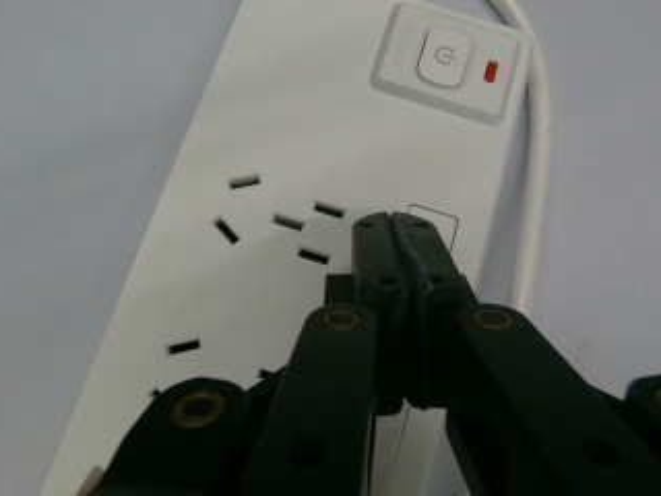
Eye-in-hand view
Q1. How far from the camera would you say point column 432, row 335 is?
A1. It's roughly 77 mm from the lens.

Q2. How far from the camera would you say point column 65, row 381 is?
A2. It's roughly 133 mm from the lens.

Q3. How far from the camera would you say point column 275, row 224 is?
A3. It's roughly 115 mm from the lens.

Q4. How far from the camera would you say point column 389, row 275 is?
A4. It's roughly 80 mm from the lens.

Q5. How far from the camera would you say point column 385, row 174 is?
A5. It's roughly 117 mm from the lens.

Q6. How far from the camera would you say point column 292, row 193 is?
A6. It's roughly 117 mm from the lens.

